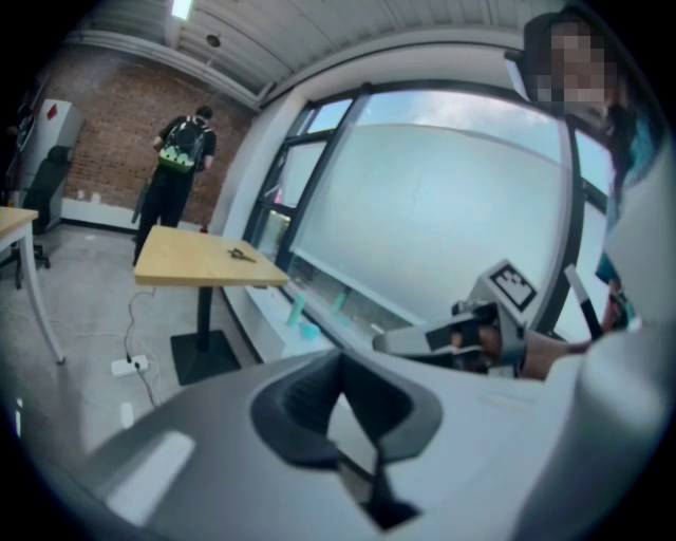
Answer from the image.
1. Give me the depth of the point at (x=285, y=267).
Options: 1.42m | 0.72m
1.42m
2. Which object, the point at (x=364, y=186) or the point at (x=235, y=226), has more distance to the camera?
Options: the point at (x=235, y=226) | the point at (x=364, y=186)
the point at (x=235, y=226)
3. From the camera's point of view, is the point at (x=229, y=309) more than 2m away?
Options: No | Yes
No
4. Camera distance of the point at (x=342, y=211)?
Options: 0.70m | 1.93m | 1.16m
1.16m
5. What's the 3D distance the point at (x=285, y=267) to the point at (x=240, y=219)?
Options: 1.02m | 0.47m | 2.23m
1.02m
